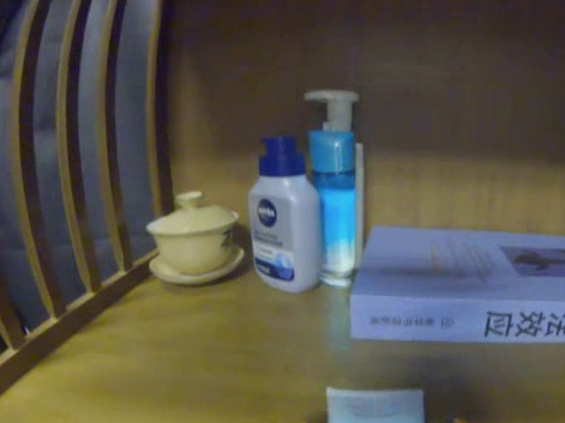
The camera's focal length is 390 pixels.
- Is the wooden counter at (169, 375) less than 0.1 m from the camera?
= no
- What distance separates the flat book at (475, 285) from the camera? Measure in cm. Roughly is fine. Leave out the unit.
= 22
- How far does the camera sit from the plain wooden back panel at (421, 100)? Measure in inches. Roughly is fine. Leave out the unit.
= 13
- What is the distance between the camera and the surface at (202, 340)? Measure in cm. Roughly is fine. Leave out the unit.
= 25
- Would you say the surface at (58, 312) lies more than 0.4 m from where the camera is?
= no
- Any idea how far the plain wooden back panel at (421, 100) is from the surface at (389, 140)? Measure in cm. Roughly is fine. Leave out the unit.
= 5
